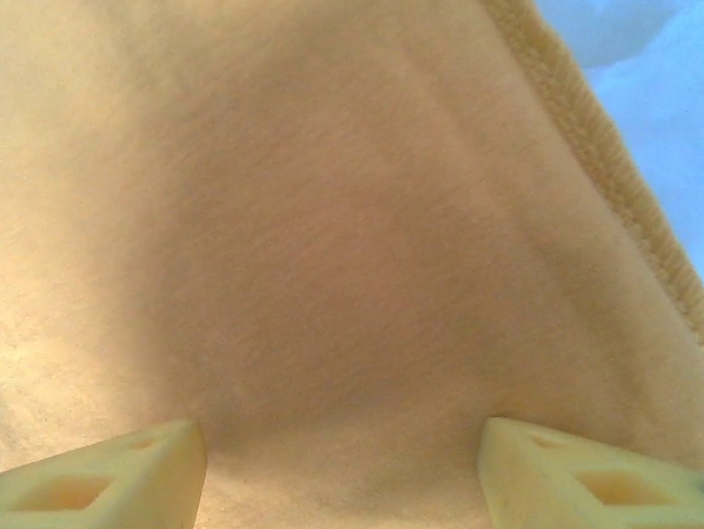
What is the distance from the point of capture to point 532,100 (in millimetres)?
82

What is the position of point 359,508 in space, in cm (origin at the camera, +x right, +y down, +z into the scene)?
(0.2, 5.2, 9.9)

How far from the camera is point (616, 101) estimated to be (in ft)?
0.265

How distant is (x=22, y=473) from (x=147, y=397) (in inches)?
1.30

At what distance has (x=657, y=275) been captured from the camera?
85 mm

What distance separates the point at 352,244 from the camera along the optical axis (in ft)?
0.296

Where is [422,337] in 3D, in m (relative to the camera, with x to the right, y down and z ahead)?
(0.014, 0.014, 0.091)

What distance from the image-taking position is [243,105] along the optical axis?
0.089 metres

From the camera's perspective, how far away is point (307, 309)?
93mm

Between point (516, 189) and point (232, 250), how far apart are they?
2.20 inches

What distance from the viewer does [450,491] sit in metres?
0.096

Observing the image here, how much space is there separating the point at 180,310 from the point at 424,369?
0.170 ft

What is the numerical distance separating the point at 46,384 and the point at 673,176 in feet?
0.443

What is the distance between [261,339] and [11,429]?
0.067 m

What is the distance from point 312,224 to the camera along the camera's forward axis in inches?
3.57

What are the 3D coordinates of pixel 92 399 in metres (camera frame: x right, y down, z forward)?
(-0.059, 0.031, 0.103)

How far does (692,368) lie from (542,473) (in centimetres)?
4.0

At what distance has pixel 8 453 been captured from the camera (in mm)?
107
